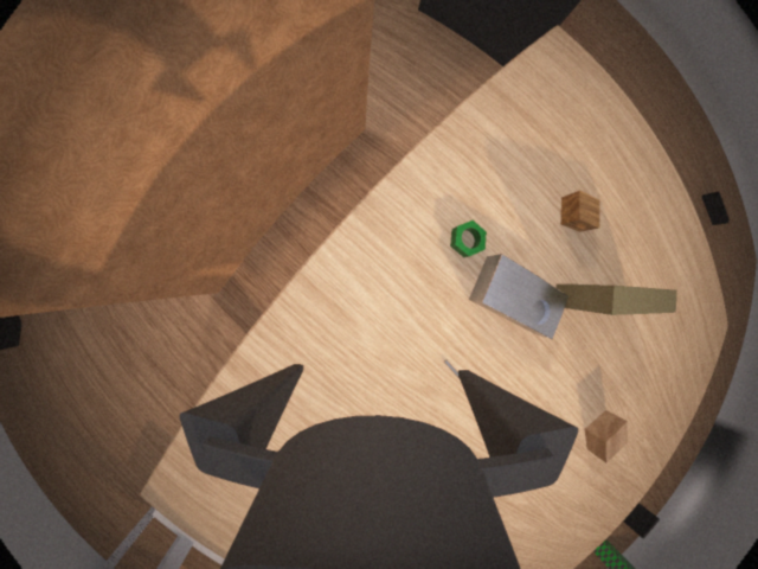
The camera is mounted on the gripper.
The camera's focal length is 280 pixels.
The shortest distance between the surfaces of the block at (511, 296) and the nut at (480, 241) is 0.3 in.
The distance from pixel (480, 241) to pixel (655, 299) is 6.9 in.
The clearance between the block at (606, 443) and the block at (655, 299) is 5.0 in.
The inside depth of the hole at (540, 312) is 0.3 in.
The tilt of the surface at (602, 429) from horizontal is 90°.
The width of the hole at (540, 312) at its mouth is 0.8 in.
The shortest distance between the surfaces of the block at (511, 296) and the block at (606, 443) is 6.2 in.
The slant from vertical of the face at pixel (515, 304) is 90°.
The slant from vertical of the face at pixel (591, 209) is 90°.
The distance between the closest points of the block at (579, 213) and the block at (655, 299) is 2.1 in.
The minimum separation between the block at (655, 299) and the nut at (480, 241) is 3.5 in.
